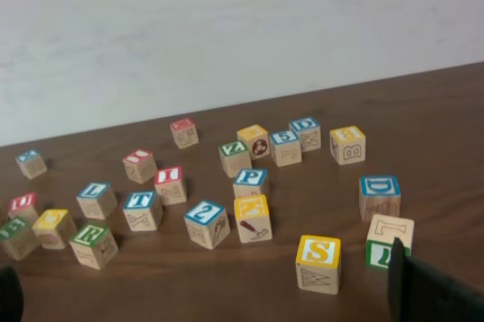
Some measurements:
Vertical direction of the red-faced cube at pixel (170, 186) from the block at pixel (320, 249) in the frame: up
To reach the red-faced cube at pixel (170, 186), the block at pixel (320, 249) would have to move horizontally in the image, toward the left.
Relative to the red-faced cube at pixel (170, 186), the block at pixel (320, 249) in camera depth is closer.
